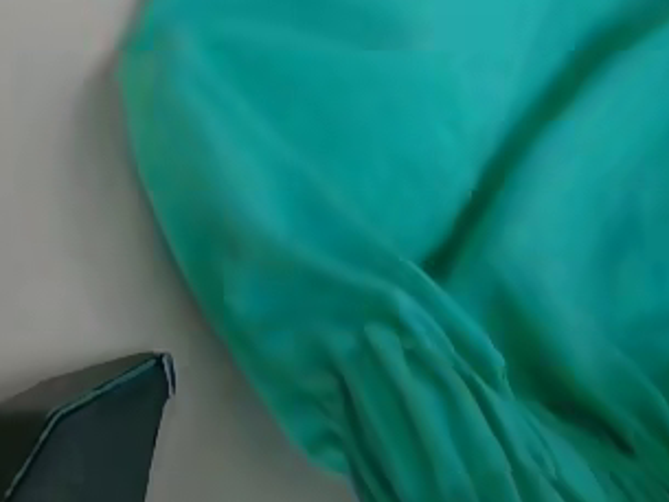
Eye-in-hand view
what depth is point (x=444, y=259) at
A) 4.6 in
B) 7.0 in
A
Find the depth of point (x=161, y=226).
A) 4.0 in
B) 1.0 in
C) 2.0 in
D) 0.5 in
A
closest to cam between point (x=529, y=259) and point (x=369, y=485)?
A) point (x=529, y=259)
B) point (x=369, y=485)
B
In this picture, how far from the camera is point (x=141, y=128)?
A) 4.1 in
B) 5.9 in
A
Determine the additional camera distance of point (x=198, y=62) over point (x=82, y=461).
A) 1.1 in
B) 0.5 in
A
